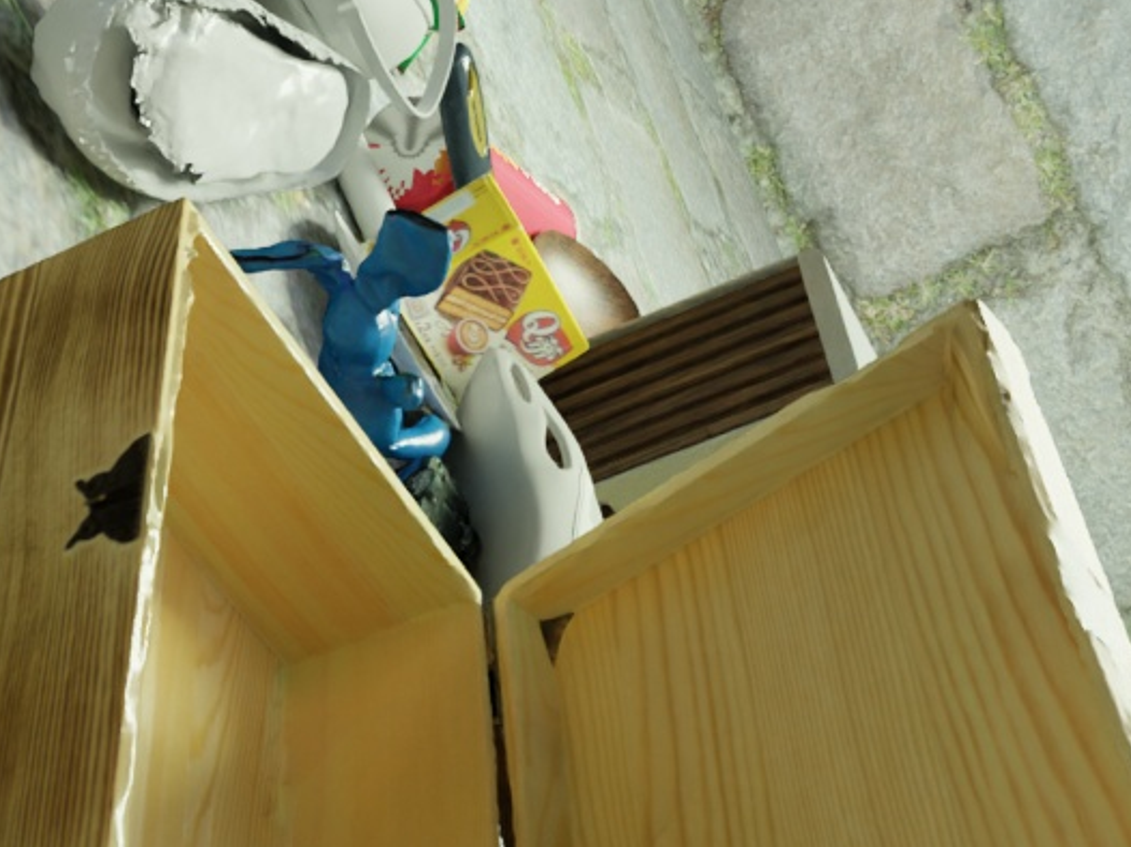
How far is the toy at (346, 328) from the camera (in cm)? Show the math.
Endpoints: (243, 248), (412, 477)
Real size ≈ 13.5 cm
Apparent size = √((412 - 243)² + (477 - 248)²) = 285 px
Focal length ≈ 1970 px
Depth = focal length · real size / apparent size = 1970 · 13.5 / 285 = 93.3 cm
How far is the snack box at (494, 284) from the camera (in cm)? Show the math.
Endpoints: (445, 194), (546, 375)
Real size ≈ 11.8 cm
Apparent size = √((546 - 445)² + (375 - 194)²) = 207 px
Depth = focal length · real size / apparent size = 1970 · 11.8 / 207 = 112.3 cm
